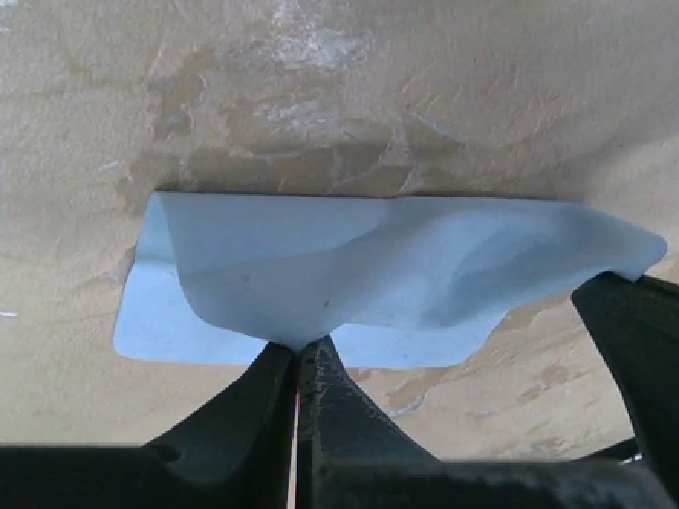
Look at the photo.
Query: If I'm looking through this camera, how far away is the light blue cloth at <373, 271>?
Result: That's 0.150 metres.
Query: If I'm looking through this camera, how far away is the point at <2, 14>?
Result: That's 0.106 metres.
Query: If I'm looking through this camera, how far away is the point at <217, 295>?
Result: That's 0.133 metres.
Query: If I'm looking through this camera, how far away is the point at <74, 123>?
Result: That's 0.125 metres.
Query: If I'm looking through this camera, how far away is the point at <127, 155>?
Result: That's 0.134 metres.
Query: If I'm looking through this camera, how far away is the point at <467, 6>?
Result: That's 0.131 metres.
